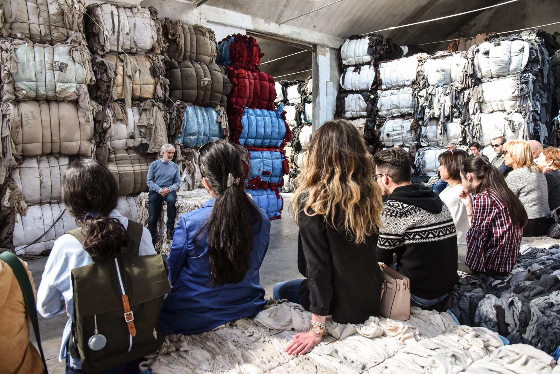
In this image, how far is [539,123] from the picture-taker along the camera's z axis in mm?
7027

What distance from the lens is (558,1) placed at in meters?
9.57

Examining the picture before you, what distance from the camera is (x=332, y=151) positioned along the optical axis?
6.15 ft

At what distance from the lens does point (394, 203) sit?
222 centimetres

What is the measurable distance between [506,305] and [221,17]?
263 inches

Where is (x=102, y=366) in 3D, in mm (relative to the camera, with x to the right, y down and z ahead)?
(-701, 708, 1600)

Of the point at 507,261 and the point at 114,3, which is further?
the point at 114,3

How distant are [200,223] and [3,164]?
3.96 meters

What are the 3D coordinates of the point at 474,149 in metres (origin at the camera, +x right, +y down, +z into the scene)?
(3.19, -0.61, 6.65)

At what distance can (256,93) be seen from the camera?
6.98m

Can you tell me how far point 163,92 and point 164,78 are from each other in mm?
192

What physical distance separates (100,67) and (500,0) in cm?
1007

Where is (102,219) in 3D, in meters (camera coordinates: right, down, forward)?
(-0.71, 0.13, 1.63)

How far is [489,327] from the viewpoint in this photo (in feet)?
7.70

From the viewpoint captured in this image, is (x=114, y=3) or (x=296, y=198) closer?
(x=296, y=198)

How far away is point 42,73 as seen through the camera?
4766mm

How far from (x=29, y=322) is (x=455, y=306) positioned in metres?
2.21

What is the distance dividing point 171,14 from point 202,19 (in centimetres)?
61

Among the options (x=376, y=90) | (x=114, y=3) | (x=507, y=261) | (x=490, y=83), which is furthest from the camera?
(x=376, y=90)

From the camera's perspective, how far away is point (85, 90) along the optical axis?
16.8ft

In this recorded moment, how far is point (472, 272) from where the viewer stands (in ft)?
9.57

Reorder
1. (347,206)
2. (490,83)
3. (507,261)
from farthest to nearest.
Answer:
(490,83) > (507,261) > (347,206)

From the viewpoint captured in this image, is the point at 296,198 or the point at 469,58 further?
the point at 469,58
